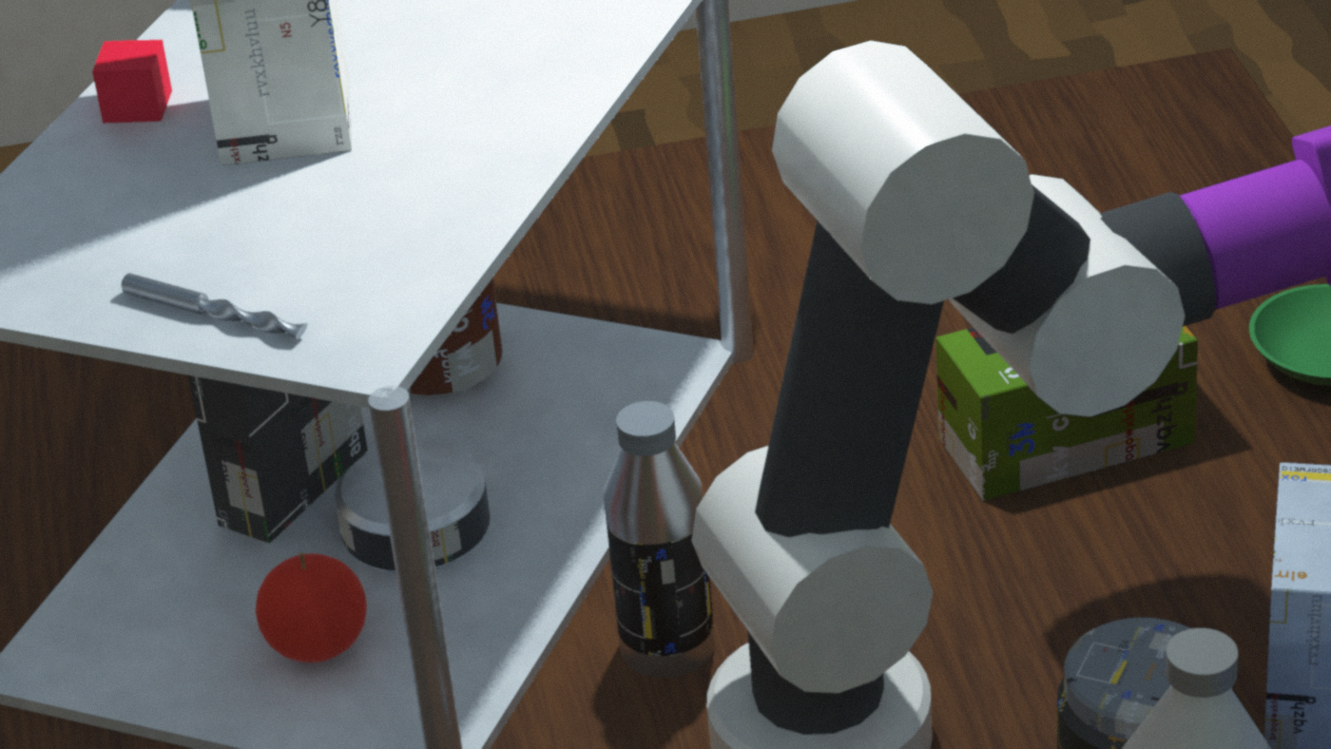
Along the camera's viewing axis, the surface at 866,471 is 5 ft out.
In camera coordinates, the can at 444,501 has a depth of 6 ft.
The camera depth at the cube at 132,81 is 5 ft.
The bottle at 656,547 sits 5 ft from the camera.
